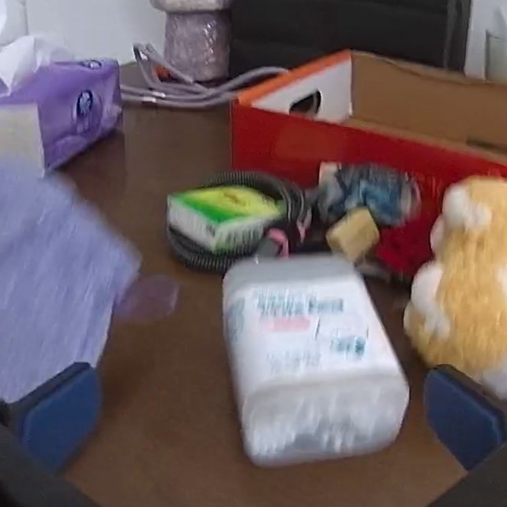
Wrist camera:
Operator: is the white plastic-wrapped tissue pack @ (309,359) over 100 millimeters wide
Reply YES or NO.
Robot: NO
Operator: How far apart, point to point, are the brown wooden table @ (150,455) and the yellow-and-white plush toy @ (499,289)? Measure in mm.
Robot: 156 millimeters
Operator: Which has more distance from the camera: the small green-and-white carton @ (226,209) or the brown wooden table @ (150,455)?
Robot: the small green-and-white carton
